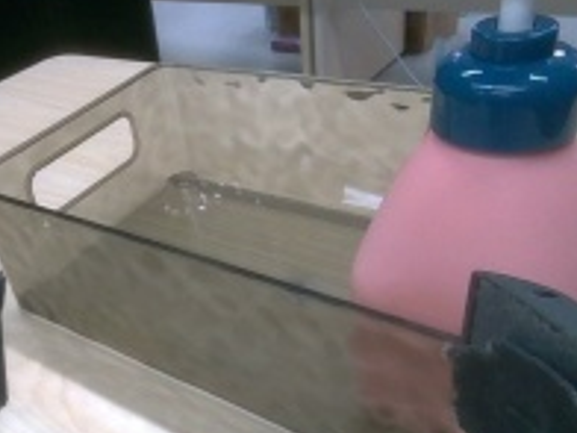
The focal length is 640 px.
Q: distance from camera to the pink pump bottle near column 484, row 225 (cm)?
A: 18.1 centimetres.
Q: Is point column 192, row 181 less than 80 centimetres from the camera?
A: Yes.
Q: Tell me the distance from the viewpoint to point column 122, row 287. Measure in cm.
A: 25.2 centimetres.
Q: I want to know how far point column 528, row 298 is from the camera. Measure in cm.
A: 9.3 centimetres.
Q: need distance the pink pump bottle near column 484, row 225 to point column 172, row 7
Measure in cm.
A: 309.5 centimetres.
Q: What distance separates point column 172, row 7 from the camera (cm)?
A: 304.9 centimetres.
